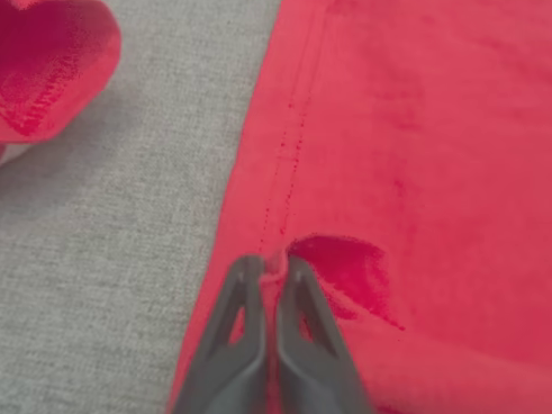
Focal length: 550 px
What is the depth value of the spot at pixel x=550, y=11?
approximately 0.197 m
Quick check: how far is the spot at pixel x=550, y=11 from the spot at pixel x=501, y=291?
approximately 0.119 m
Report the depth value at the spot at pixel x=501, y=291.
approximately 0.134 m
which of the spot at pixel x=18, y=197 and the spot at pixel x=482, y=44 does the camera see from farther away
the spot at pixel x=482, y=44
How far off is the spot at pixel x=18, y=197 from the spot at pixel x=453, y=213?
approximately 0.115 m
